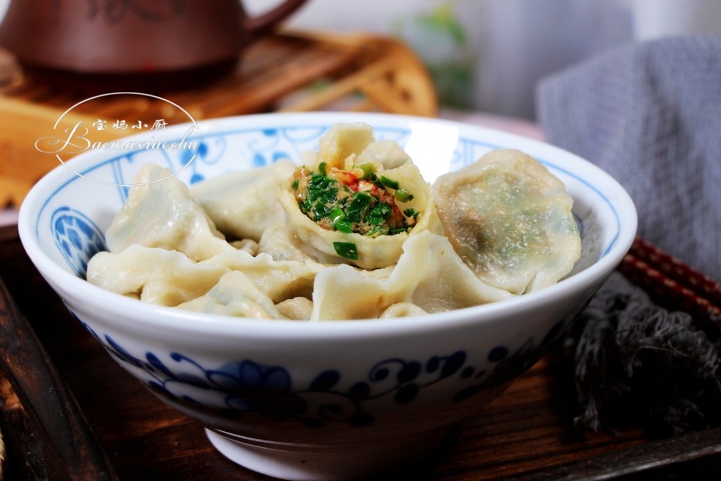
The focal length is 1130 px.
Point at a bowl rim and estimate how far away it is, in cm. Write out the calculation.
Location: (324, 328)
Edge pixels: (36, 264), (631, 237)
Span in the image = sqrt((631 - 36)^2 + (264 - 237)^2) = 596 px
Actual span: about 15.3 cm
Depth = focal length * actual span / span in the image = 1130 * 15.3 / 596 = 29.0 cm
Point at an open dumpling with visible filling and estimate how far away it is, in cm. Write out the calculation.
Location: (357, 202)
Edge pixels: (285, 184), (439, 223)
Span in the image = sqrt((439 - 285)^2 + (223 - 184)^2) = 159 px
Actual span: about 4.8 cm
Depth = focal length * actual span / span in the image = 1130 * 4.8 / 159 = 34.1 cm
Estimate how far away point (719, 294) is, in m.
0.388
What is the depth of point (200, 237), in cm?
35.7
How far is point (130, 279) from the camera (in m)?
0.336
